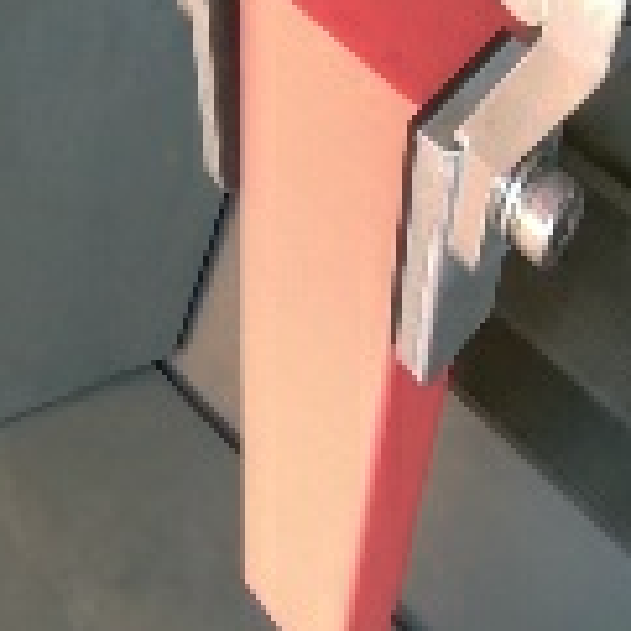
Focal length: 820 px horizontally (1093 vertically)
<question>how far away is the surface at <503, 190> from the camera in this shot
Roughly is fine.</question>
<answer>4 in</answer>
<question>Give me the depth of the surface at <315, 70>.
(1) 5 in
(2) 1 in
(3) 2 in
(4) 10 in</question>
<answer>1</answer>
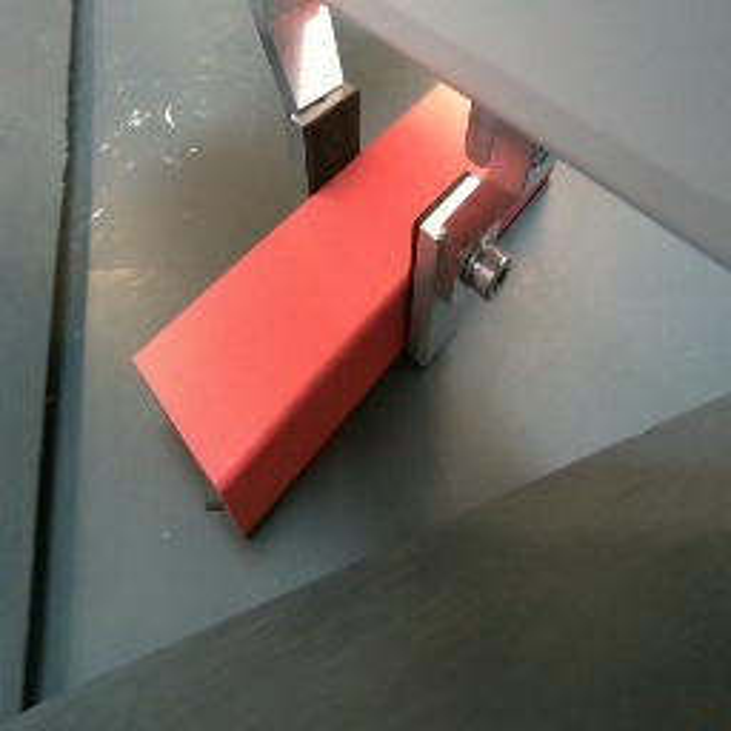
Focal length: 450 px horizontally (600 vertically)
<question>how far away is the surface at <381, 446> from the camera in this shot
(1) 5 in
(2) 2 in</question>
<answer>1</answer>
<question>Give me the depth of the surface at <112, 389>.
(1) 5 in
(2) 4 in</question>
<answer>1</answer>
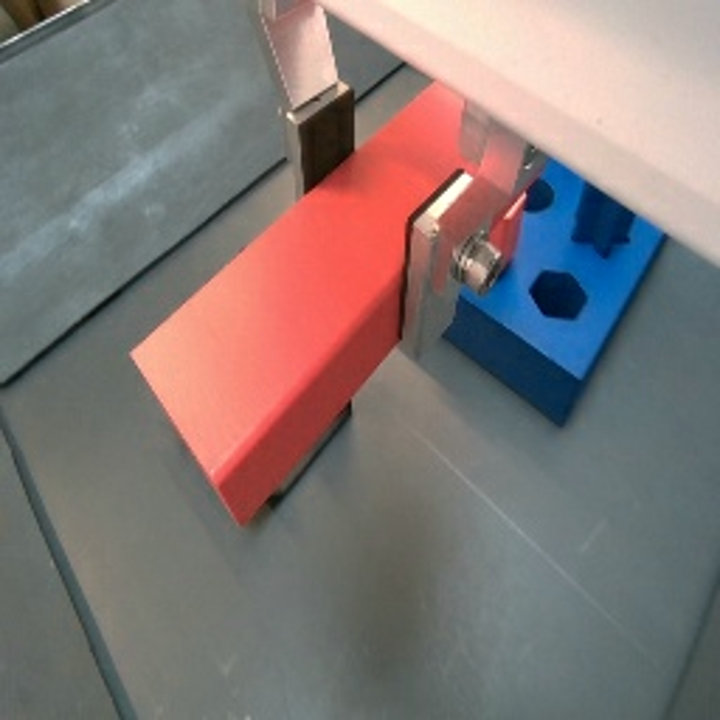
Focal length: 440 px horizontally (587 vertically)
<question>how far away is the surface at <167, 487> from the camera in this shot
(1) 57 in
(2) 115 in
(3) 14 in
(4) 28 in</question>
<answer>3</answer>
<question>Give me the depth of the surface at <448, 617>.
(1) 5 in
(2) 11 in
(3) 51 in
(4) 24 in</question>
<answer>2</answer>
